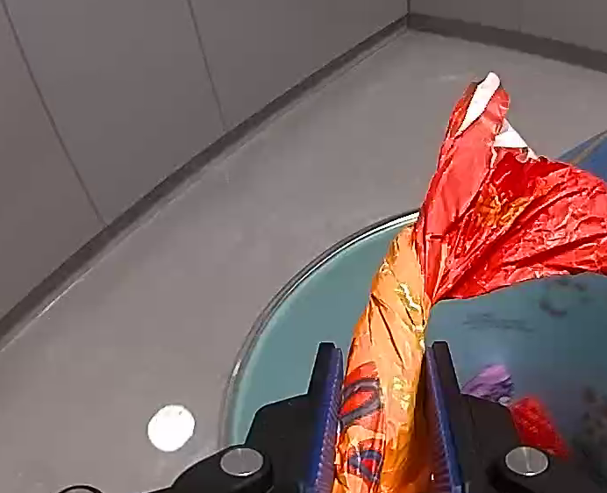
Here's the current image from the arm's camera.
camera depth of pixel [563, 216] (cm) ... 14.1
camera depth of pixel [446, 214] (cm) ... 14.3
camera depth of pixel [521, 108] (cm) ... 134.5
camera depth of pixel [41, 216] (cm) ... 104.1
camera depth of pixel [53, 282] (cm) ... 113.7
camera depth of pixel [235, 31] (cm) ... 123.8
